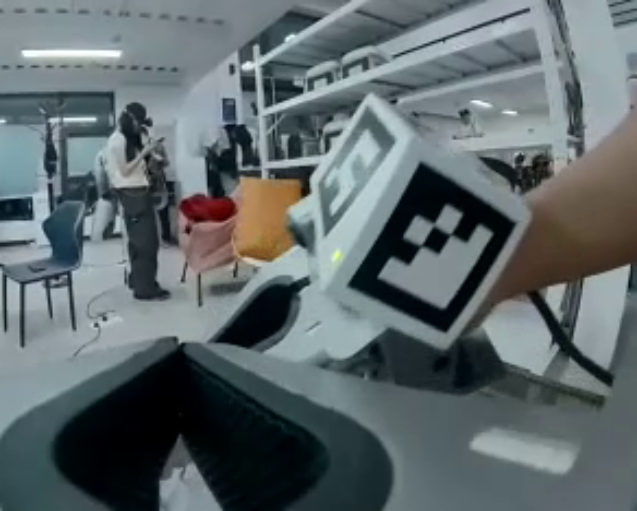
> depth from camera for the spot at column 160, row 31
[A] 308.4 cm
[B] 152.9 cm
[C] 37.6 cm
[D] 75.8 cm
A
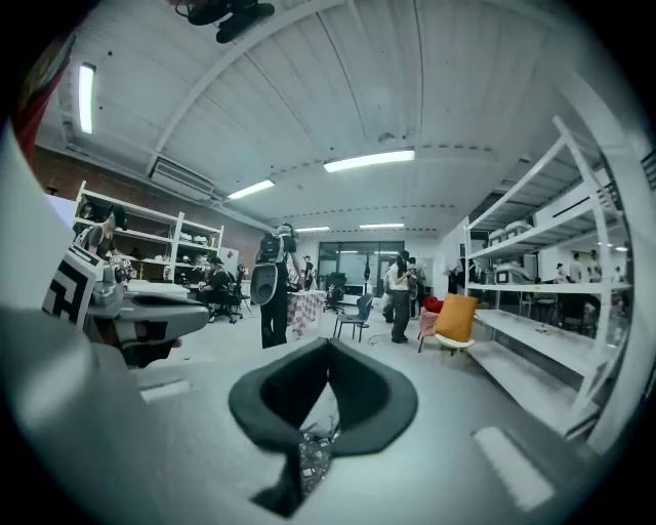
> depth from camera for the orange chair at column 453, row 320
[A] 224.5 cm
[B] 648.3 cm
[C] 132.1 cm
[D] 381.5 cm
C
